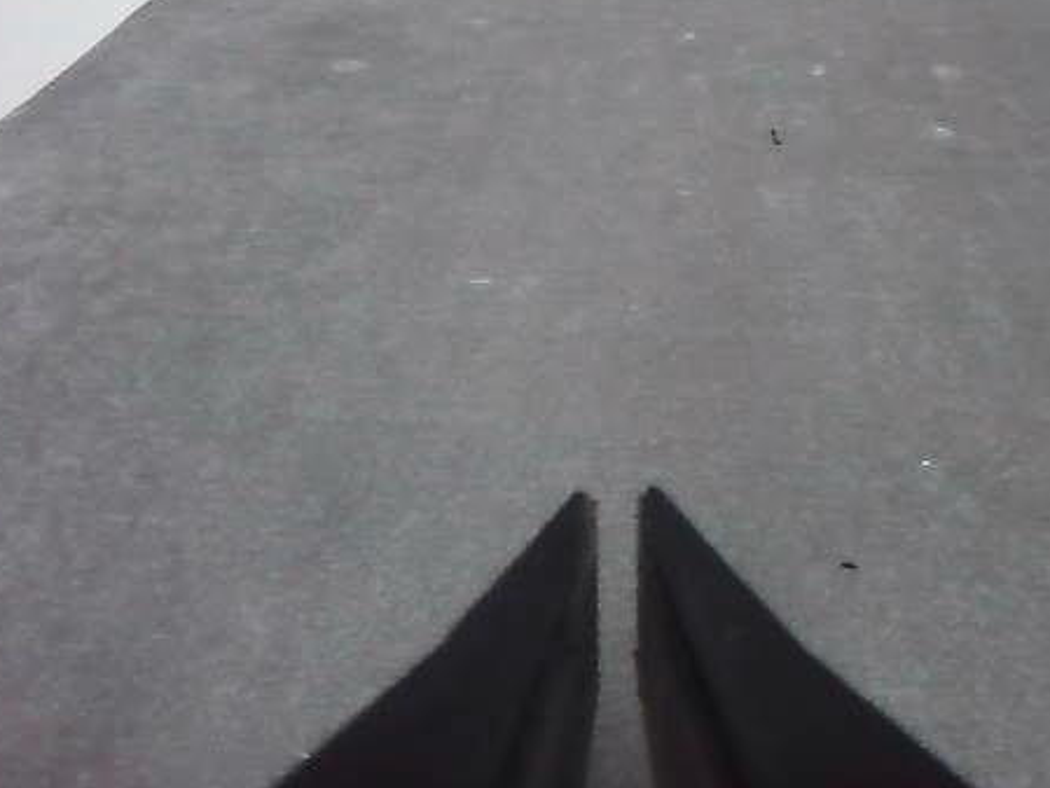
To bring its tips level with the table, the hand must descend 5 inches.
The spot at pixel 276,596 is 0 inches above the table.
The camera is 8 inches above the table.
